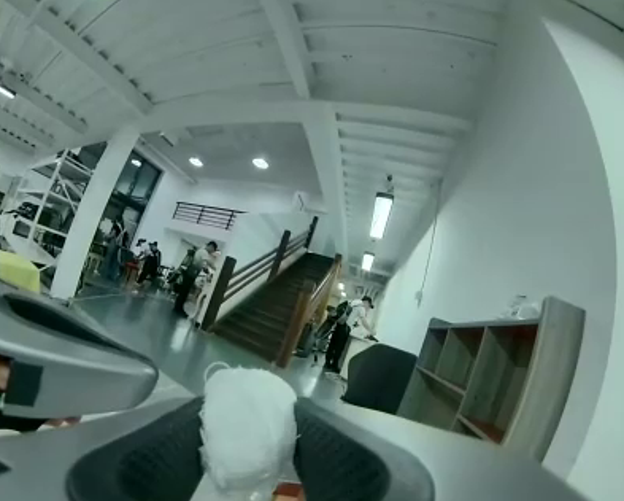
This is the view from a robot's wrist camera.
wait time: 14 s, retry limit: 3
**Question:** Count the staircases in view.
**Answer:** One staircase

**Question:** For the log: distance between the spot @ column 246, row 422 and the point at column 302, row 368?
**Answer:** 3.76 m

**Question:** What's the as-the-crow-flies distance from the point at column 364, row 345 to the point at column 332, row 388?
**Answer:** 1.10 m

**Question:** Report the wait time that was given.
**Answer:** The wait time is 14 seconds.

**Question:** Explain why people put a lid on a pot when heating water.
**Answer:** A lid keeps the heat in, so the water boils sooner.

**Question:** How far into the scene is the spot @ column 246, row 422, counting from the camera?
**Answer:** 0.07 m

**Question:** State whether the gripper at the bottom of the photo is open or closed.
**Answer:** The gripper is partly open, with a fuzzy white object between its dark fingers.

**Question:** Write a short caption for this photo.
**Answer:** Wrist view of a busy indoor workspace

